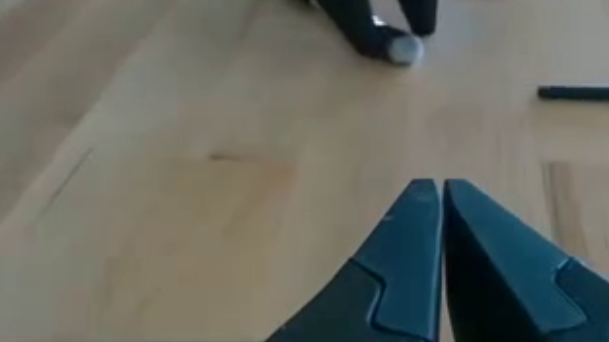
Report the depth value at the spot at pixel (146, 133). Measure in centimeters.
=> That's 24.9 centimeters.
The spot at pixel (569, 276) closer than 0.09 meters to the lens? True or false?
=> true
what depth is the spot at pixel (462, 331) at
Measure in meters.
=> About 0.090 meters from the camera.
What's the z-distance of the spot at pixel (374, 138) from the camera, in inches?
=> 9.4 inches, roughly.
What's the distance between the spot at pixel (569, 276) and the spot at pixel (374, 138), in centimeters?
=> About 17.2 centimeters, straight-line.
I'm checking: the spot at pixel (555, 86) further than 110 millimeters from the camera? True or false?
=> true
